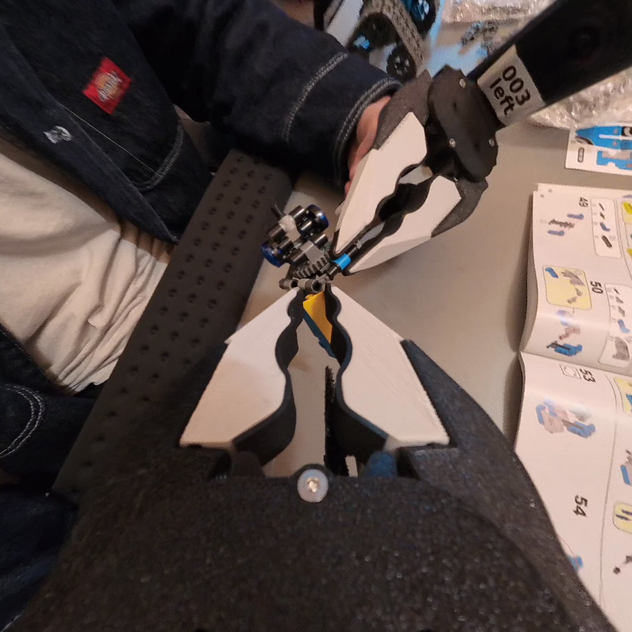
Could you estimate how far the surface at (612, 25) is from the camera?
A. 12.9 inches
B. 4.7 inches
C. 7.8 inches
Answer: B
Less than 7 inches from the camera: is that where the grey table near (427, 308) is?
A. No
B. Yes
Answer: A
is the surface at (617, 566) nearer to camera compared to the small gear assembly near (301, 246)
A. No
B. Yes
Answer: A
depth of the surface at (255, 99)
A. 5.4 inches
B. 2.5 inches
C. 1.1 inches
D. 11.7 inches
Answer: D
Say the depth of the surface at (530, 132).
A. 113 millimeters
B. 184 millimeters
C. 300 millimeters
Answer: C
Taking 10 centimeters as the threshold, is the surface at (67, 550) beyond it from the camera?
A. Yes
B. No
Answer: B
